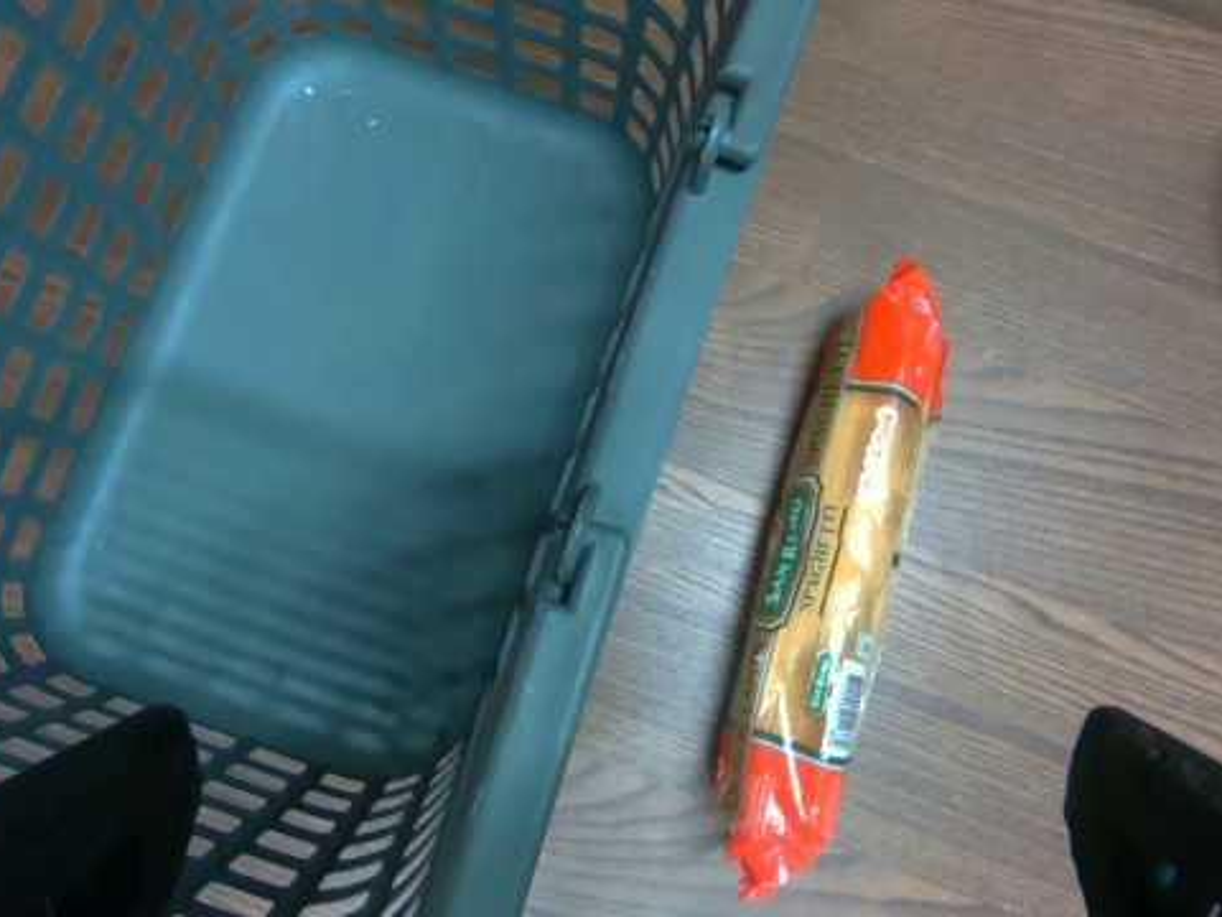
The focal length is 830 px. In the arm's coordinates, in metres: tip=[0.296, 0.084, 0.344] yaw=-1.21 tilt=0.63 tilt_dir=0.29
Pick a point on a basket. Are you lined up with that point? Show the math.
Basket: pixel (268, 263)
Going straight down, the gripper lands at: (584, 635)
Offset right in the image ≈ -0.172 m
Offset up in the image ≈ 0.193 m
Image right, in the arm's axes = (cos(yaw), sin(yaw)) = (cos(-1.21), sin(-1.21)) = (0.353, -0.936)
Image up, in the arm's axes = (-sin(yaw), cos(yaw)) = (0.936, 0.353)
Move = offset right × image right + offset up × image up = -0.172 × (0.353, -0.936) + 0.193 × (0.936, 0.353) = (0.120, 0.229) m
Goal = tip + move = (0.296, 0.084) + (0.120, 0.229) = (0.416, 0.313) m
Length of the move = √(0.120² + 0.229²) = 0.259 m
Lined up (within 0.02 m)? 0.259 ≥ 0.02, so no
